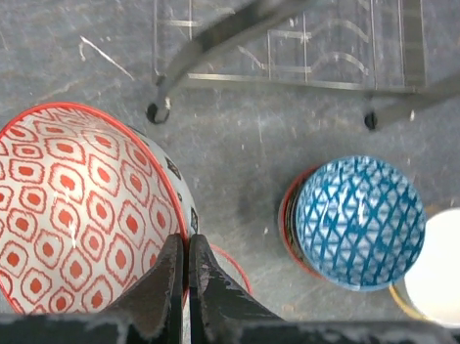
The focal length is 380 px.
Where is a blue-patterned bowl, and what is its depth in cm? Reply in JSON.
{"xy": [359, 210], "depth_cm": 37.9}
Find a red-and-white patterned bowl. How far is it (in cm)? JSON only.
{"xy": [79, 205], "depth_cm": 18.6}
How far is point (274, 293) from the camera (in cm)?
42.0
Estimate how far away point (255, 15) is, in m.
0.22
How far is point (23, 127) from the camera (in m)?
0.16
